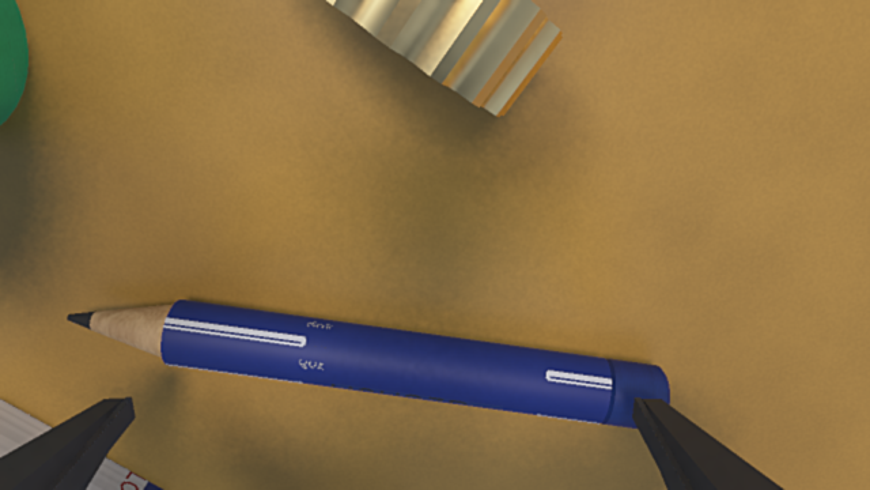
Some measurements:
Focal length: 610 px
With respect to the fingers, the point at (602, 142) is located on the right.
To face the point at (483, 128) head-on, the hand should translate 0.02 m right and 0.05 m up.
The marker sits 0.01 m from the gripper's fingertips.
The point at (381, 354) lies ahead of the gripper tips, along the gripper axis, by 0.01 m.
Projected onto the approach axis, the distance from the fingertips to the point at (602, 142) comes to 0.02 m.
